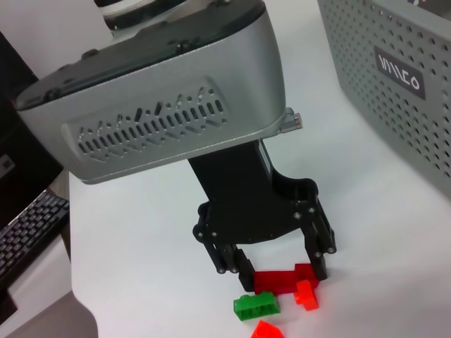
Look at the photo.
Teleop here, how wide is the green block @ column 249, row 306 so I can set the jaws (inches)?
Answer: 0.6 in
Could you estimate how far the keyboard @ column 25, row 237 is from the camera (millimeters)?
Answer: 788 mm
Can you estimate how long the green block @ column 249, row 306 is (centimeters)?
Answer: 3.1 cm
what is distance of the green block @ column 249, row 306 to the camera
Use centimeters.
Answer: 30.5 cm
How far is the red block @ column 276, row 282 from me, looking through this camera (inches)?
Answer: 12.5 in
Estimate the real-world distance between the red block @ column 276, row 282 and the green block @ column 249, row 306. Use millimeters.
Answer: 27 mm
